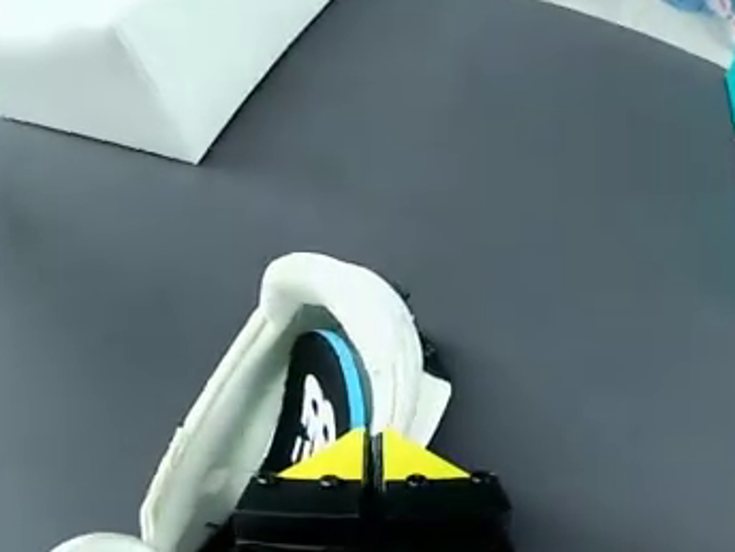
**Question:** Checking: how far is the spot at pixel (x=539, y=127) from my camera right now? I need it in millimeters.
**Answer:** 300 mm from the camera.

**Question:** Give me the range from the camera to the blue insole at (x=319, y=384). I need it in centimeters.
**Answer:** Roughly 15.2 cm.

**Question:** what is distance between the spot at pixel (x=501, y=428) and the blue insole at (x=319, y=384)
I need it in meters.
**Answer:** Around 0.119 m.

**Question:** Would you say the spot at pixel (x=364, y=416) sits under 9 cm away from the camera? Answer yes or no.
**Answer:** No.

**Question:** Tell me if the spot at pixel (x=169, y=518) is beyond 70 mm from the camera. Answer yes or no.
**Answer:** Yes.

